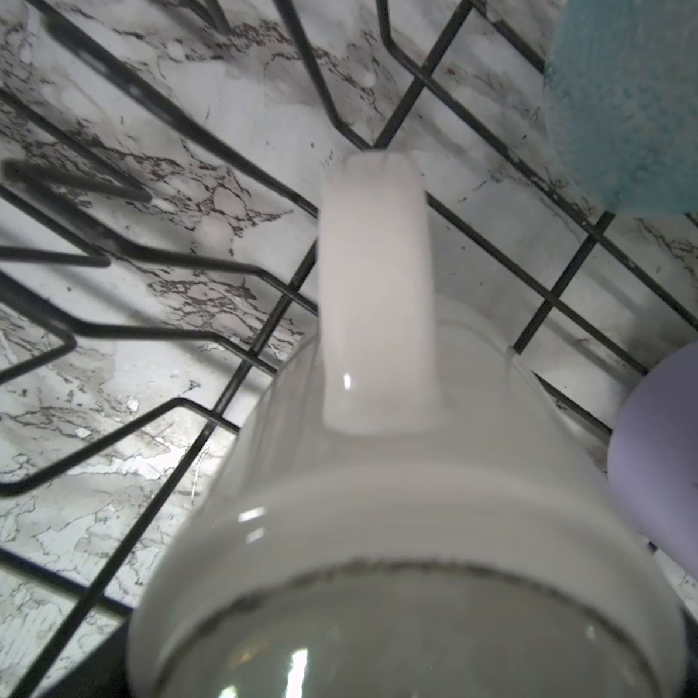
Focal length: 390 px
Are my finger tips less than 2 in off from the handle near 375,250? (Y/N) N
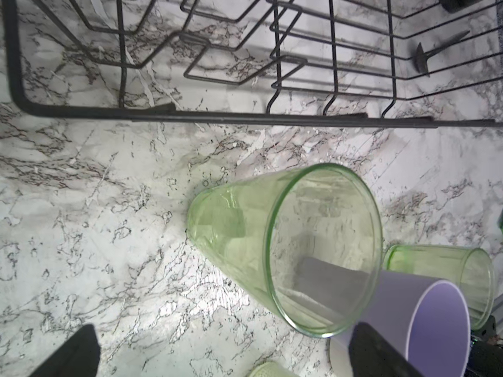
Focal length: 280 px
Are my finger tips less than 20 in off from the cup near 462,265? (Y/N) Y
